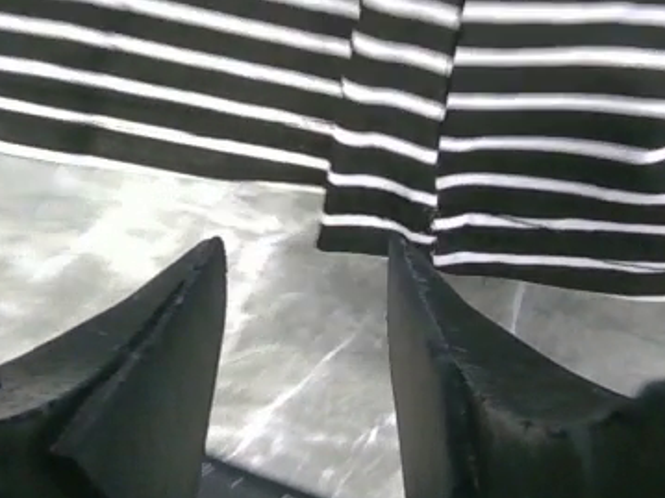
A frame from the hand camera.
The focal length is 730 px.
What's the camera depth reading for pixel (x=289, y=149)? (Unit: cm) 18.2cm.
How far off is pixel (x=356, y=152) from whoever took this picture? (Unit: cm) 15.9cm.
Depth reading at pixel (x=23, y=273)? (Unit: cm) 20.3cm.
Find the distance between pixel (x=623, y=286) and pixel (x=23, y=273). (Unit: cm) 15.7cm.
Measure how far pixel (x=15, y=417) and pixel (x=356, y=152) are from each other. (Unit: cm) 10.7cm.
How far does the camera sit from pixel (x=15, y=417)? (Unit: cm) 6.3cm.
Straight-line distance, pixel (x=467, y=437) to pixel (x=63, y=293)? (Unit: cm) 16.3cm.
